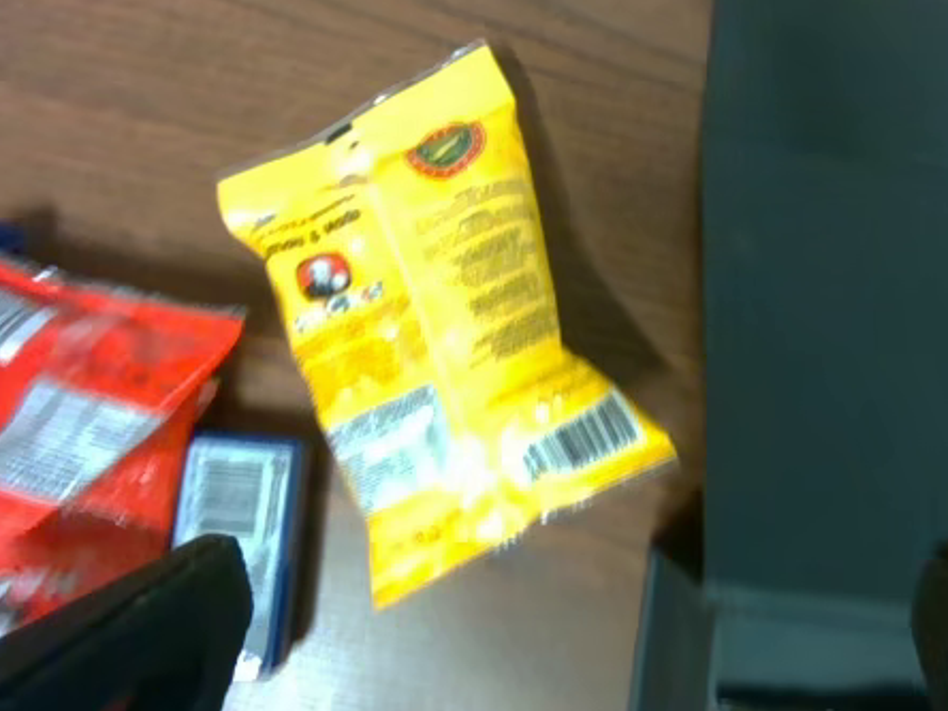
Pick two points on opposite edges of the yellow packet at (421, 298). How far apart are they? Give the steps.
True span ≈ 16.3 cm
Edges: (341, 123), (525, 527)
Apparent span = sqrt((525 - 341)^2 + (527 - 123)^2) = 444 px
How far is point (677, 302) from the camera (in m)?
0.271
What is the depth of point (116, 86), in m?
0.265
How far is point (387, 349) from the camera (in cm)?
23.2
